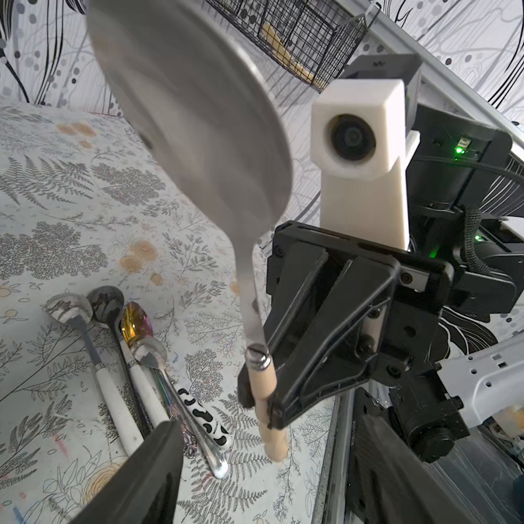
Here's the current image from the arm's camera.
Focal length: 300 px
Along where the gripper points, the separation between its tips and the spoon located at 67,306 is 20 centimetres.
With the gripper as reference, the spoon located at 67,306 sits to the left.
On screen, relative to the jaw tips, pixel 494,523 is lower.
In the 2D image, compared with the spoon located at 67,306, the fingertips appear lower.
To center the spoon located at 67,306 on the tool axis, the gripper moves 21 centimetres left and 9 centimetres down.
